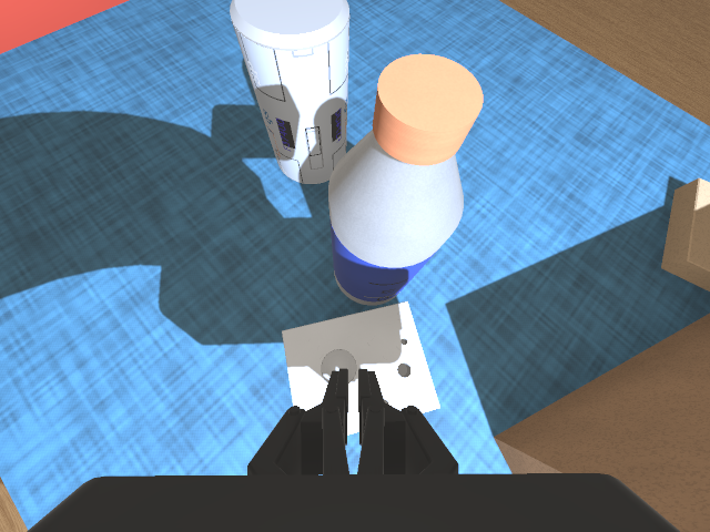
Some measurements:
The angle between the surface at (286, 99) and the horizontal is 90°.
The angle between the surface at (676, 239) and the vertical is 0°.
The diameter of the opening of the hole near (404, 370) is 0.9 centimeters.
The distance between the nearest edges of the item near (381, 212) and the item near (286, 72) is 6.2 centimeters.
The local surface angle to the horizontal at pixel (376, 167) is 61°.
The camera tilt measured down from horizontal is 71°.
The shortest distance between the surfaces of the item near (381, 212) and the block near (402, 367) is 0.6 centimeters.
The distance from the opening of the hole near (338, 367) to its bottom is 0.5 centimeters.
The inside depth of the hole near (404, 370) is 1.1 centimeters.
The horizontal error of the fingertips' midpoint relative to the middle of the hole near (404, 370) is 3.6 centimeters.
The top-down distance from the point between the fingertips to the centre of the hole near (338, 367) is 1.4 centimeters.
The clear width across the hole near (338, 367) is 2.4 centimeters.
